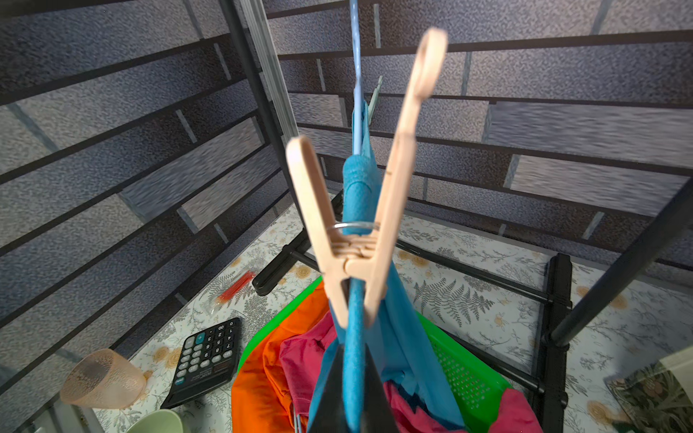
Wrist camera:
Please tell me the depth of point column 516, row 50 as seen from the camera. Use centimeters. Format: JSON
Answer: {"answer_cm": 41.9}
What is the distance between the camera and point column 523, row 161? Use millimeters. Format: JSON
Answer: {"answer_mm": 513}
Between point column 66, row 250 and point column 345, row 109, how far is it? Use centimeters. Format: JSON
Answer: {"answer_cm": 64.1}
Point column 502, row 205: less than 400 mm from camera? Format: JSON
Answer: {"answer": false}
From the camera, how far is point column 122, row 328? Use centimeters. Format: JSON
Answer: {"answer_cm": 54.3}
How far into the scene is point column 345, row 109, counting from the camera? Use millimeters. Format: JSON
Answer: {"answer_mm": 662}
